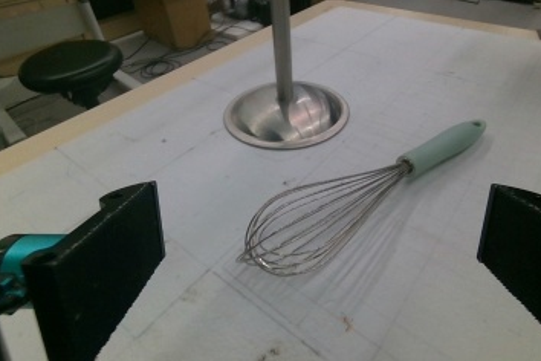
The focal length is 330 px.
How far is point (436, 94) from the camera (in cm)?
41.7
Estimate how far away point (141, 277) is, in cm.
8.3
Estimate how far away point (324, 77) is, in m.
0.463
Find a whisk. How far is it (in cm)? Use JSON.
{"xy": [304, 225], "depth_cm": 27.2}
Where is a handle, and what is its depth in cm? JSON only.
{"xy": [459, 136], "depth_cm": 31.8}
